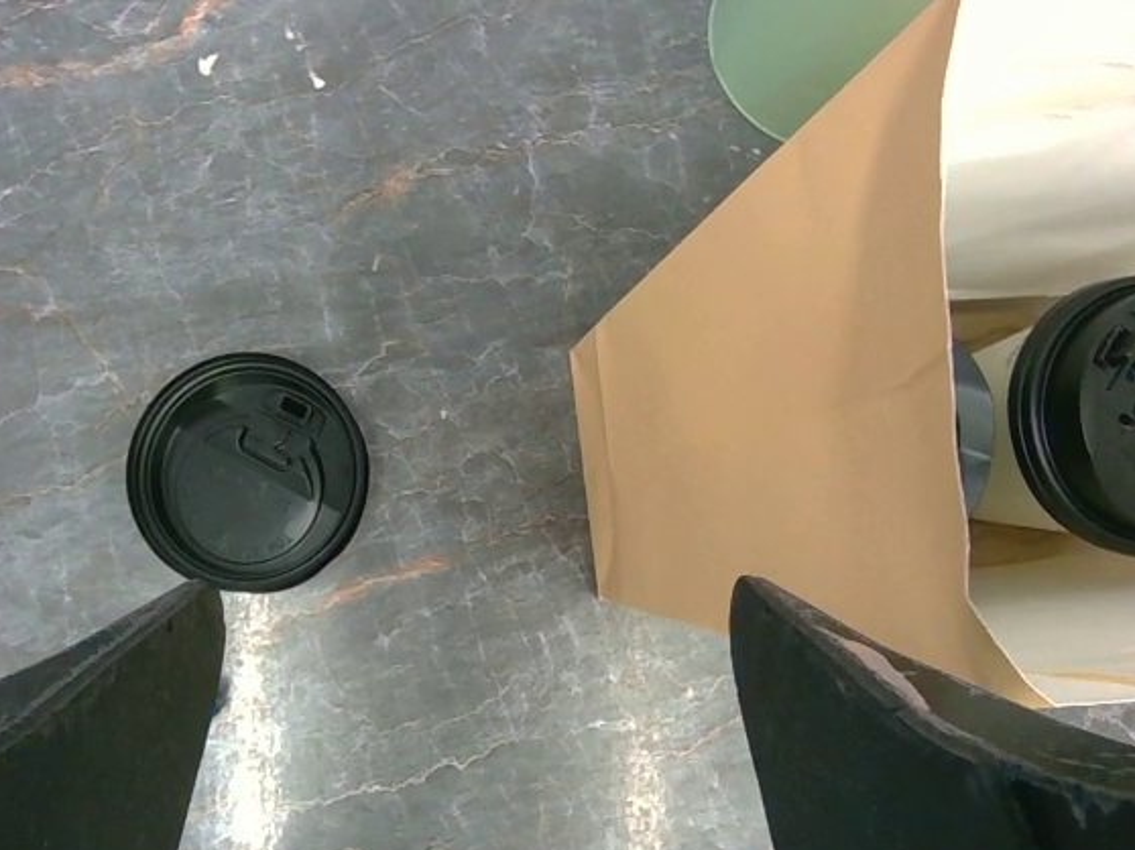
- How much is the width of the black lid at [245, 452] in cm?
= 9.3
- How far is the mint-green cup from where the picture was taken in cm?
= 39.4
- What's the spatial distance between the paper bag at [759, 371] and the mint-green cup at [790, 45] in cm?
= 28.3
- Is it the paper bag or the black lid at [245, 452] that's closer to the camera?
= paper bag
